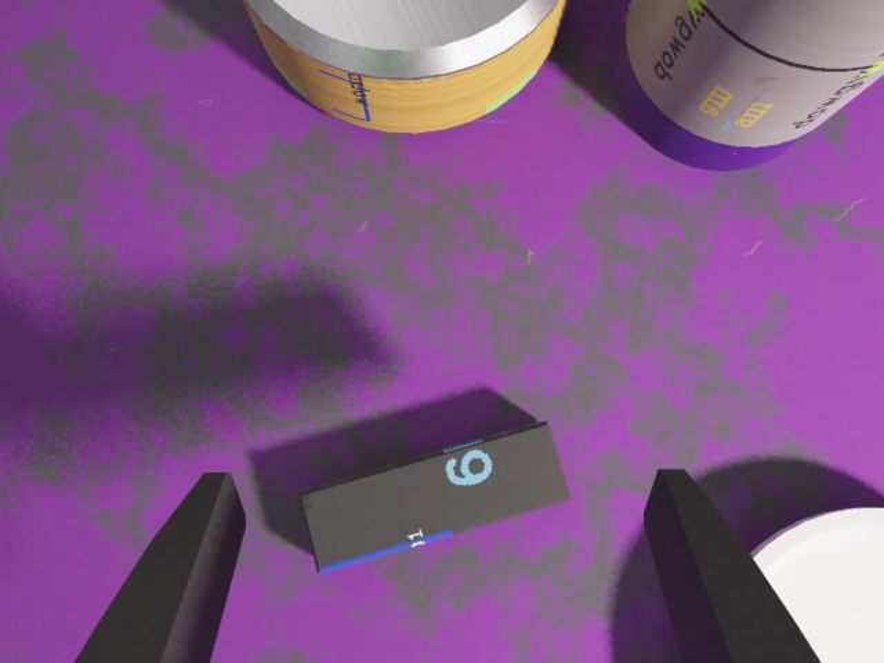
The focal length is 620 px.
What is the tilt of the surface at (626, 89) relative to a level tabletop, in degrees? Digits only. 90
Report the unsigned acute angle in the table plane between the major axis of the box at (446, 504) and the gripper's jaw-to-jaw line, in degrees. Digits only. 15
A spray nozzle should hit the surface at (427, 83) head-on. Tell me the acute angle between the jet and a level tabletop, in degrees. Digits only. 1
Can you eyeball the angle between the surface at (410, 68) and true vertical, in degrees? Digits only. 45
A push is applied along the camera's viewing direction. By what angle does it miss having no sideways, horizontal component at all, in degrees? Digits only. 8
